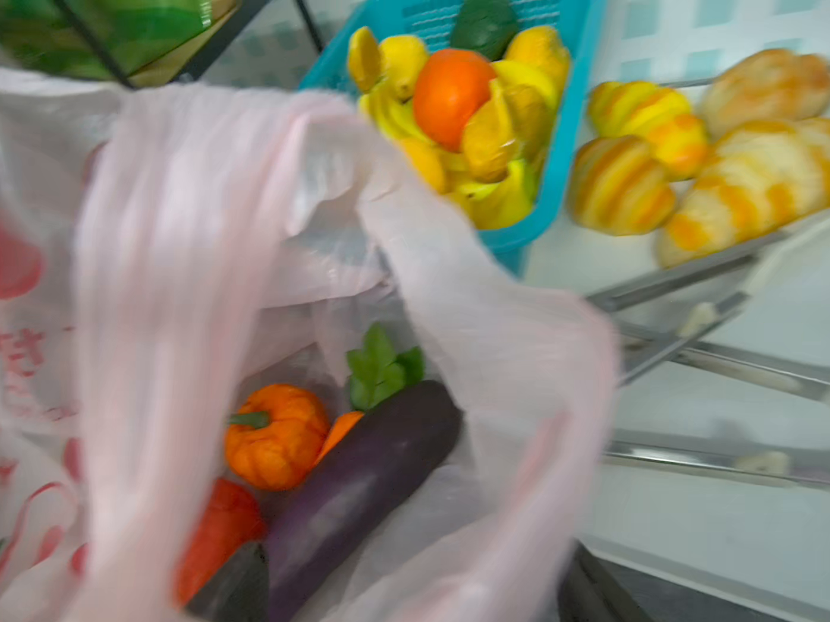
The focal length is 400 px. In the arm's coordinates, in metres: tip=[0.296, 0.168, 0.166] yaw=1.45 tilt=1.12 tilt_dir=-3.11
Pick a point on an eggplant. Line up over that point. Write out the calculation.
Eggplant: pixel (395, 447)
Going straight down, the gripper lands at: (492, 614)
Offset right in the picture ≈ -0.037 m
Offset up in the picture ≈ 0.070 m
Picture right, in the arm's axes = (cos(yaw), sin(yaw)) = (cos(1.45), sin(1.45)) = (0.121, 0.993)
Picture up, in the arm's axes = (-sin(yaw), cos(yaw)) = (-0.993, 0.121)
Move = offset right · picture right + offset up · picture up = -0.037 · (0.121, 0.993) + 0.070 · (-0.993, 0.121) = (-0.074, -0.028) m
Target = tip + move = (0.296, 0.168) + (-0.074, -0.028) = (0.222, 0.140) m
Length of the move = √((-0.074)² + (-0.028)²) = 0.079 m
Lined up before moving (within 0.02 m)? 0.079 ≥ 0.02, so no
